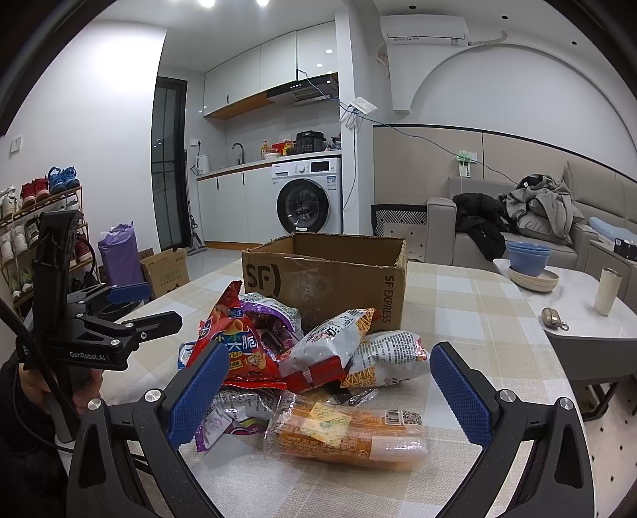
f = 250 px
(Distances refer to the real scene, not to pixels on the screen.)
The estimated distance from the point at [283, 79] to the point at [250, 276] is 275.9cm.
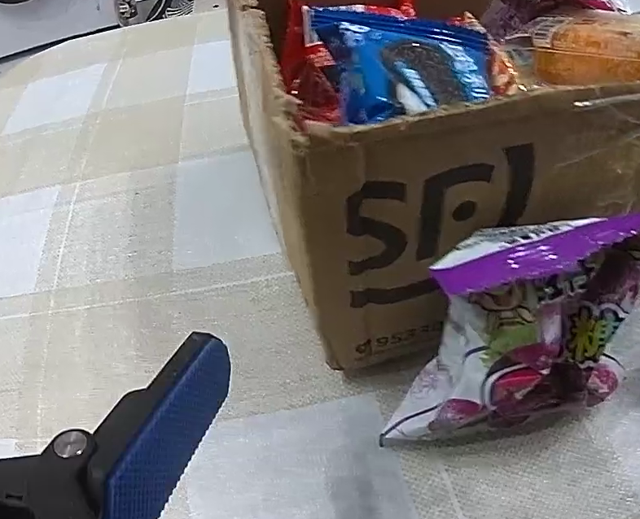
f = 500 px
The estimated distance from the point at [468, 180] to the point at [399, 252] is 3.2cm.
